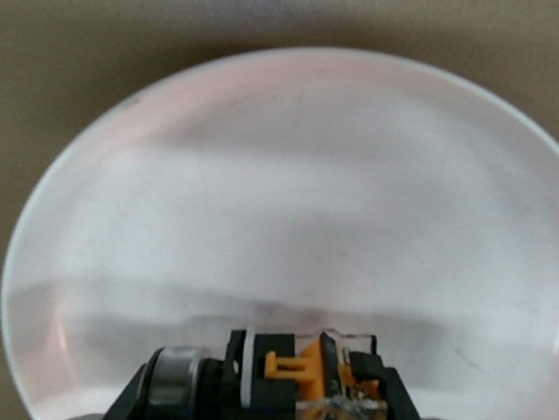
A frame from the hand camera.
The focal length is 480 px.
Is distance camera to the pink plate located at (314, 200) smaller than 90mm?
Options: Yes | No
No
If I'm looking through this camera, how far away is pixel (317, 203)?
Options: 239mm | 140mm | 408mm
140mm
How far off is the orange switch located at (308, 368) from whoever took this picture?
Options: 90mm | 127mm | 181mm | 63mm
127mm
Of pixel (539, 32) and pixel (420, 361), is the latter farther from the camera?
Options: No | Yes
Yes
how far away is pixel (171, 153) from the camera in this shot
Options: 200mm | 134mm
134mm
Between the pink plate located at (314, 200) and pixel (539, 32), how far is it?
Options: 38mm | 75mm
75mm
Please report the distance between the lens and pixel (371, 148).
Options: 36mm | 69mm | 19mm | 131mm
131mm
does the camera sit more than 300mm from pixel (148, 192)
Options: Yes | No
No
